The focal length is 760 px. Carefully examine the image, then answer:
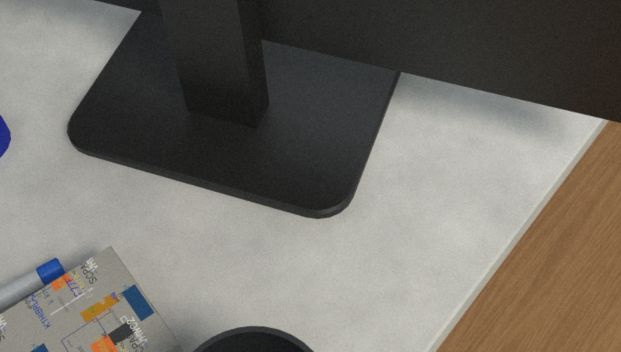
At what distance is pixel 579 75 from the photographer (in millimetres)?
440

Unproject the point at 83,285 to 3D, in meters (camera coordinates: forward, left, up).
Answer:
(0.452, 0.135, -0.065)

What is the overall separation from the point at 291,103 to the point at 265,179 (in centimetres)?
7.0

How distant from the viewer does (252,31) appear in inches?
19.24

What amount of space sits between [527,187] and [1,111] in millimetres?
394

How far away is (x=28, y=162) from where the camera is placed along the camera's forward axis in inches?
21.77

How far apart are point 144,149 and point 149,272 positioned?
3.71 inches

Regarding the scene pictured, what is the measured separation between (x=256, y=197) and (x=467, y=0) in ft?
0.628

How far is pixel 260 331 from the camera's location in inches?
14.39

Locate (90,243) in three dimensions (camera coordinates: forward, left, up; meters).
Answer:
(0.512, 0.148, -0.045)

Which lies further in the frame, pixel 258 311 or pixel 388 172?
pixel 388 172

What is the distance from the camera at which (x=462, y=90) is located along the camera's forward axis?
22.67 inches

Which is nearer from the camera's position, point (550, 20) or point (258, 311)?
point (550, 20)

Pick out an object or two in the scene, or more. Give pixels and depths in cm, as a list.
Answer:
- monitor (322, 97): 56.4 cm

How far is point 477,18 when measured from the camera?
1.417ft

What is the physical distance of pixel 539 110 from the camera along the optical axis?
562 mm

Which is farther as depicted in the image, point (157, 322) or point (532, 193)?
point (532, 193)

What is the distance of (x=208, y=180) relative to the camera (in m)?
0.526
